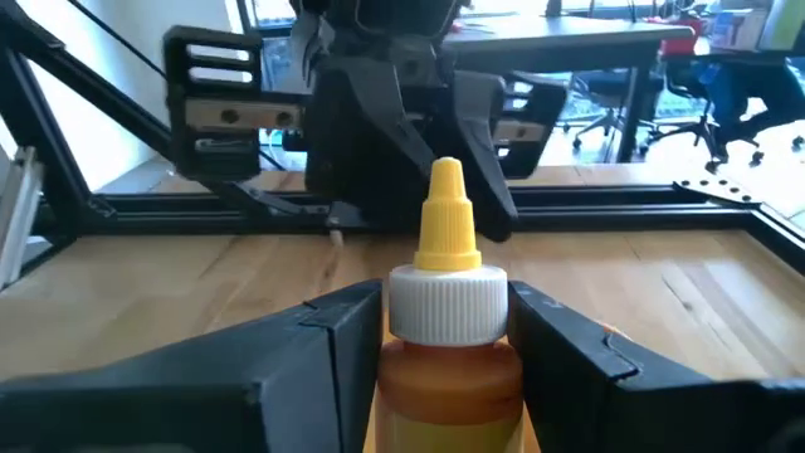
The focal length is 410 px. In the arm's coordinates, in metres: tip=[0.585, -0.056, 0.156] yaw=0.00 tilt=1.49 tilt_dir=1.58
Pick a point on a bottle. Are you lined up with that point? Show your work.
Bottle: at (447, 296)
Where the gripper would land if lowered vertically: (449, 296)
Offset right in the picture ≈ -0.002 m
Offset up in the picture ≈ -0.019 m
Picture right, in the arm's axes = (cos(yaw), sin(yaw)) = (cos(0.00), sin(0.00)) = (1.000, 0.000)
Picture up, in the arm's axes = (-sin(yaw), cos(yaw)) = (0.000, 1.000)
Move = offset right * picture right + offset up * picture up = -0.002 * (1.000, 0.000) + (-0.019) * (0.000, 1.000) = (-0.002, -0.019) m
Target = tip + move = (0.585, -0.056) + (-0.002, -0.019) = (0.583, -0.075) m
Length of the move = sqrt((-0.002)^2 + (-0.019)^2) = 0.019 m
Lined up (within 0.02 m)? 0.019 < 0.02, so yes
